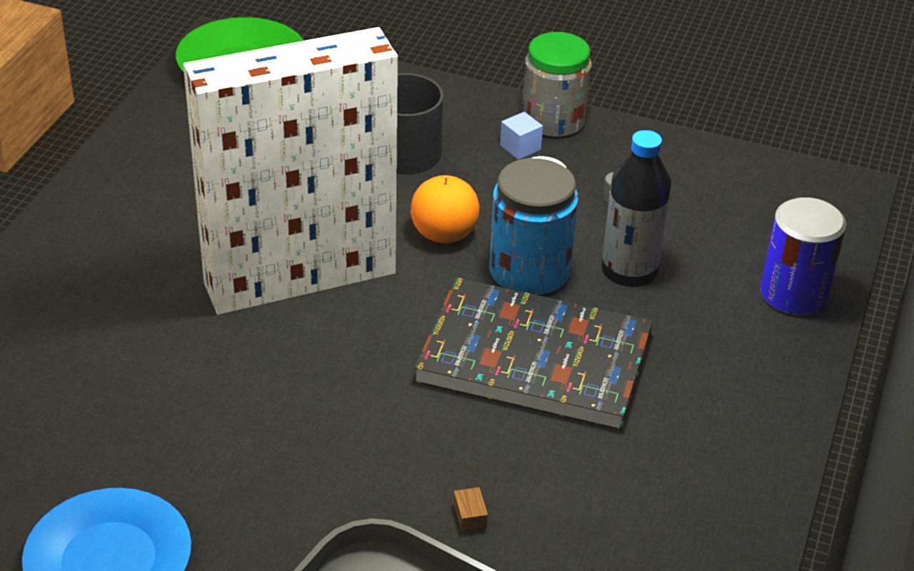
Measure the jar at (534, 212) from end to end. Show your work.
Real size ≈ 14.5 cm
Edge pixels: (529, 292), (538, 158)
Apparent size = √((538 − 529)² + (292 − 158)²) = 134 px
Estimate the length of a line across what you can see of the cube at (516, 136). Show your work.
Real size ≈ 5.6 cm
Edge pixels: (500, 144), (542, 126)
Apparent size = √((542 − 500)² + (144 − 126)²) = 46 px
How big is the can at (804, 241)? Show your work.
Real size ≈ 12.7 cm
Edge pixels: (788, 313), (815, 198)
Apparent size = √((815 − 788)² + (313 − 198)²) = 118 px
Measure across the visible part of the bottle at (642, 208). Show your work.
Real size ≈ 6.2 cm
Edge pixels: (608, 204), (666, 212)
Apparent size = √((666 − 608)² + (212 − 204)²) = 59 px
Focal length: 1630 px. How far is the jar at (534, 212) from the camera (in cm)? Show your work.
Distance = focal length × real size / apparent size = 1630 × 14.5 / 134 = 176.4 cm
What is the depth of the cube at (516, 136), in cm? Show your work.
Distance = focal length × real size / apparent size = 1630 × 5.6 / 46 = 198.4 cm
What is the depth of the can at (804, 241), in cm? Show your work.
Distance = focal length × real size / apparent size = 1630 × 12.7 / 118 = 175.4 cm
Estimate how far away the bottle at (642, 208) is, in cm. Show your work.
Distance = focal length × real size / apparent size = 1630 × 6.2 / 59 = 171.3 cm
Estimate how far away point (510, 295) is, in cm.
174.0
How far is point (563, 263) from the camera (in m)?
1.752
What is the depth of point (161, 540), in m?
1.489
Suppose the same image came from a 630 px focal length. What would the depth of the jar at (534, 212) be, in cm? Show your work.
Distance = focal length × real size / apparent size = 630 × 14.5 / 134 = 68.2 cm
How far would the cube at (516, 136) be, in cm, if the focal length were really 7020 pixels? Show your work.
Distance = focal length × real size / apparent size = 7020 × 5.6 / 46 = 854.6 cm
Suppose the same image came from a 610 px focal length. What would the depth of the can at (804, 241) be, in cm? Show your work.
Distance = focal length × real size / apparent size = 610 × 12.7 / 118 = 65.7 cm
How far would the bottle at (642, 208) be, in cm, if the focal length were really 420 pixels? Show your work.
Distance = focal length × real size / apparent size = 420 × 6.2 / 59 = 44.1 cm
